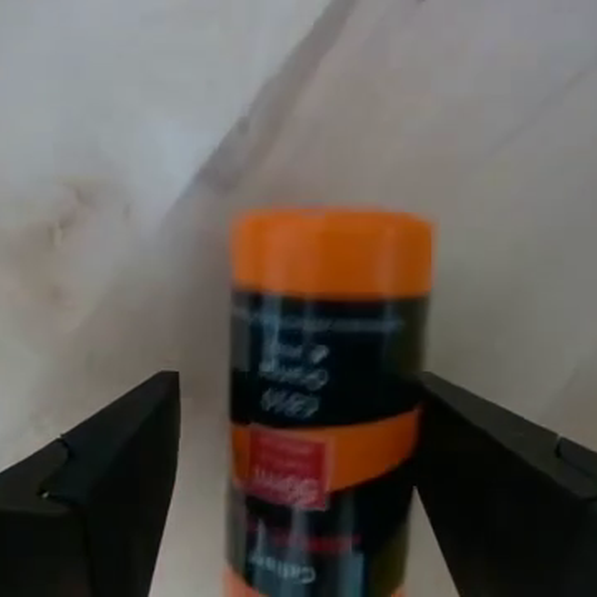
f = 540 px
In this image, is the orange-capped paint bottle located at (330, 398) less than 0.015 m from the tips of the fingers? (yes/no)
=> No
